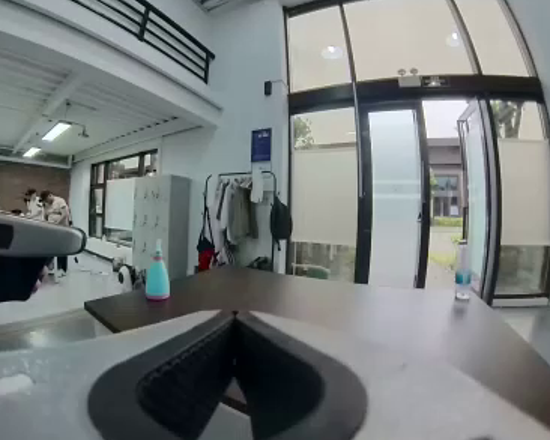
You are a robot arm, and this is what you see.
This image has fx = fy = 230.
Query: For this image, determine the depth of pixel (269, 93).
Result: Looks like 2.8 m.
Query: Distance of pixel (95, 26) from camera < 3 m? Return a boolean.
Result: True
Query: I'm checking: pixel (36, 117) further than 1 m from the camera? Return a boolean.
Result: True
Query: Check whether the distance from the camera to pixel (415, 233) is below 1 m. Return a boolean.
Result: False
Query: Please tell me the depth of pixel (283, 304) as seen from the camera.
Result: I'd say 0.8 m.
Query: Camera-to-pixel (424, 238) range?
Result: Pixel (424, 238) sits about 2.5 m away.
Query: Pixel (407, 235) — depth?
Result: The camera is 2.6 m from pixel (407, 235).
